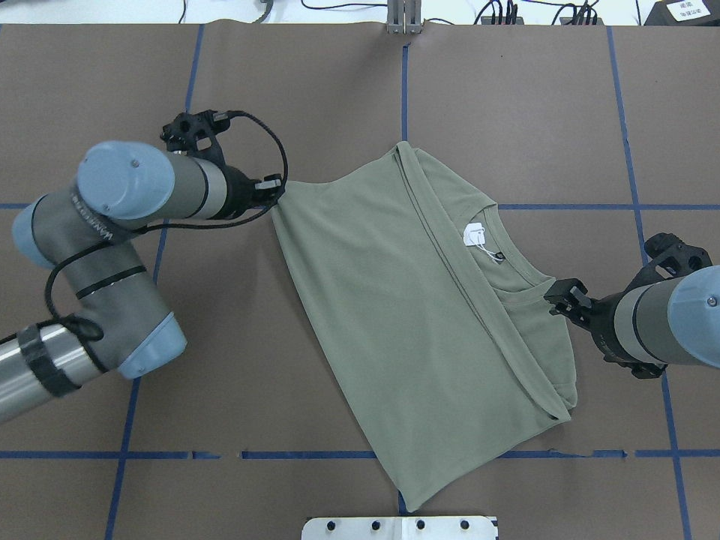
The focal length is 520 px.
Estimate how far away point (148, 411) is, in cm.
77.2
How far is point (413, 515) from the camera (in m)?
0.715
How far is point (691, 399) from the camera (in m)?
0.790
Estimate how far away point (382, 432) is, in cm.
75.4
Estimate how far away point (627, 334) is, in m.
0.490
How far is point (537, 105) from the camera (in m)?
0.977
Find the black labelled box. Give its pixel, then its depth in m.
(679, 13), 1.098 m
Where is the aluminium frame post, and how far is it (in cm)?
(403, 16), 99.1 cm
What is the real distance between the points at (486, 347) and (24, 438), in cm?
68.7
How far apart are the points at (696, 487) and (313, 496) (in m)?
0.543
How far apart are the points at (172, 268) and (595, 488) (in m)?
0.732
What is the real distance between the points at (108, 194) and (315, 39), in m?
0.653
